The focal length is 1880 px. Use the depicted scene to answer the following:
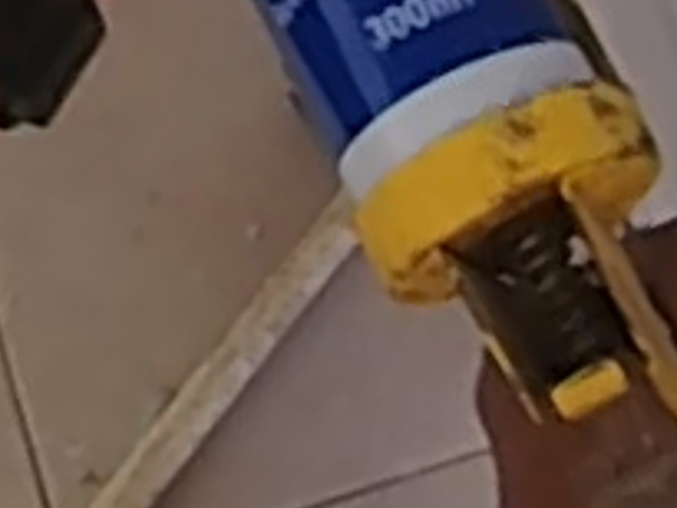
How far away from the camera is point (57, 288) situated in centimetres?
89.1

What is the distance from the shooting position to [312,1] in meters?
0.330

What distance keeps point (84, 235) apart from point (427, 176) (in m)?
0.594

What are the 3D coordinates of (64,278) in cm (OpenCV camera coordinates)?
(-12.6, 1.2, 89.2)

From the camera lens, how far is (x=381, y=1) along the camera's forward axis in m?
0.321

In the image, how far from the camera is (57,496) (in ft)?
2.856

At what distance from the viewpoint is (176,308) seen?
0.892 metres

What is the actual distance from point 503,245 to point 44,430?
0.581 m

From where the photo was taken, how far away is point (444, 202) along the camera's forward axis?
31.1cm

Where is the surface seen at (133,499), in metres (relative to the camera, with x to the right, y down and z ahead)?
(-0.091, 0.110, 0.848)

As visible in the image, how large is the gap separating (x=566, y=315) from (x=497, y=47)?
47 mm

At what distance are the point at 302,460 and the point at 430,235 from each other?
0.555 metres

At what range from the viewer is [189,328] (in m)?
0.892

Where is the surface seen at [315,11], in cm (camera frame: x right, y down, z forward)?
(-0.4, -4.2, 33.0)

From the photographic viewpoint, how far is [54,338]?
35.01 inches

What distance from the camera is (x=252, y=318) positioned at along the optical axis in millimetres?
859

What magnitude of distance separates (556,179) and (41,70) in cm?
9.7
